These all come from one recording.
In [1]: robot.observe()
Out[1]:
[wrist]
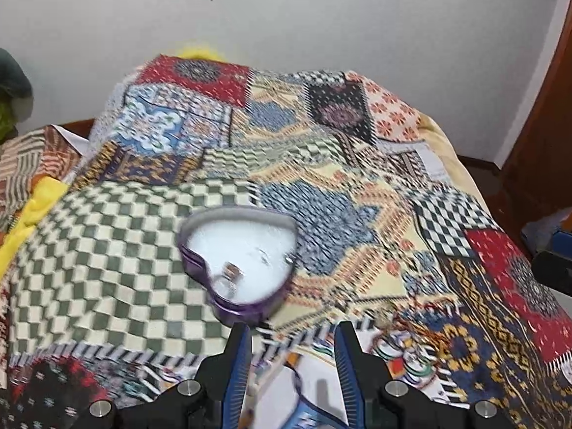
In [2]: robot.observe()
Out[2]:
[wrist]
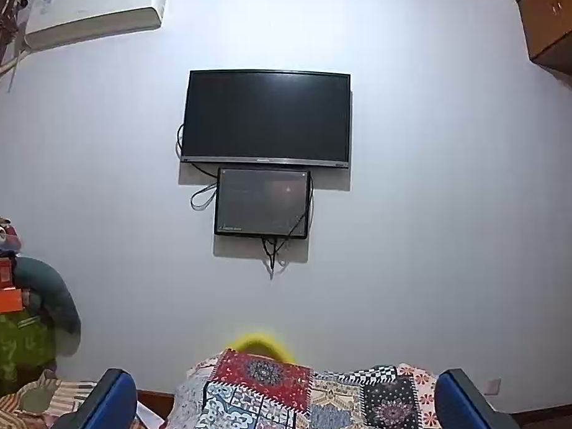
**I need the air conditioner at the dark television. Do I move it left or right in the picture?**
right

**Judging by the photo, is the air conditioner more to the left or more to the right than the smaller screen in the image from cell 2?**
left

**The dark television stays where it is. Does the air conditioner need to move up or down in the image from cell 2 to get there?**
down

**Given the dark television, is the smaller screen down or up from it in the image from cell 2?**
down

